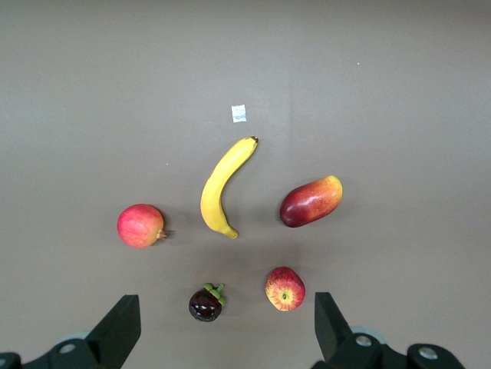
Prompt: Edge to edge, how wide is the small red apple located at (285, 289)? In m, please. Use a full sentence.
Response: A grasp on the small red apple located at (285, 289) requires a jaw opening of about 0.067 m.

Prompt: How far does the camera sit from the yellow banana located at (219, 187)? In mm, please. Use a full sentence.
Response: The camera sees the yellow banana located at (219, 187) at a depth of 523 mm.

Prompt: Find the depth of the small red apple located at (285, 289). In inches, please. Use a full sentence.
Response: The range from the camera to the small red apple located at (285, 289) is 20.1 in.

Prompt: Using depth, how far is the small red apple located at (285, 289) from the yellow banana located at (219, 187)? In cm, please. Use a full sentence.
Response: The Euclidean distance from the small red apple located at (285, 289) to the yellow banana located at (219, 187) measures 20.9 cm.

